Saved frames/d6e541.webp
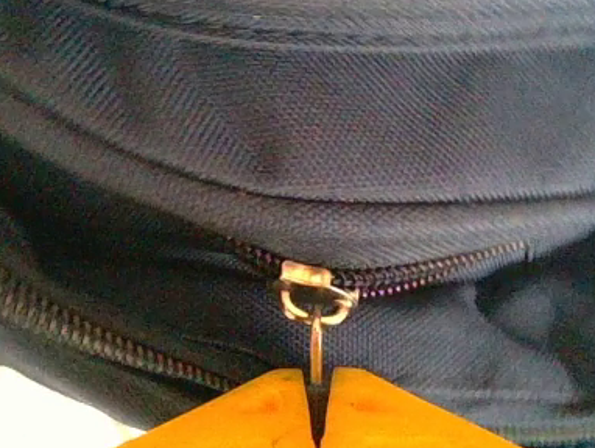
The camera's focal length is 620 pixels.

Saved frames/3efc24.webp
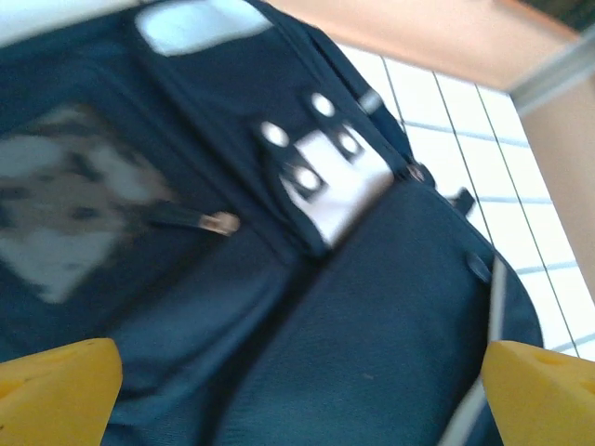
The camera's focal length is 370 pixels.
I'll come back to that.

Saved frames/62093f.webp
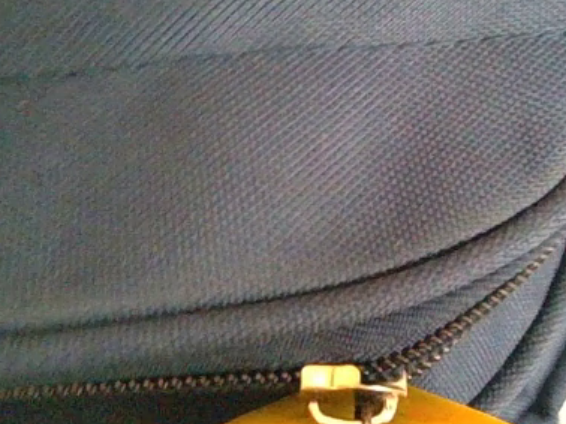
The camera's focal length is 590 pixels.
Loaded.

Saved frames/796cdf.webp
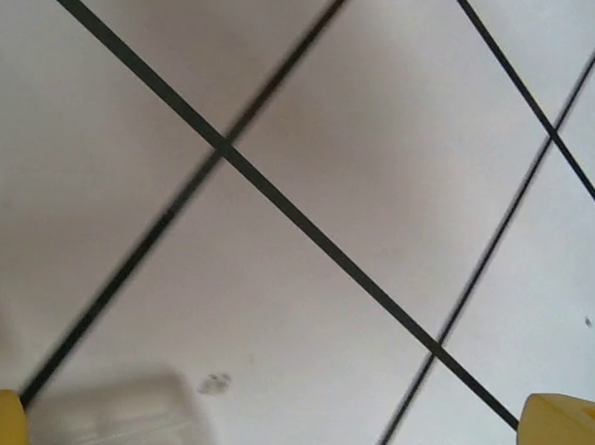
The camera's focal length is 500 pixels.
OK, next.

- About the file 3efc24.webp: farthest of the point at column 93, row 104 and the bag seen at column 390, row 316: the bag seen at column 390, row 316
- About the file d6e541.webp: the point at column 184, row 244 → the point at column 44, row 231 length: 1.0 inches
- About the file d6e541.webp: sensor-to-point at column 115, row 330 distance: 4.0 inches
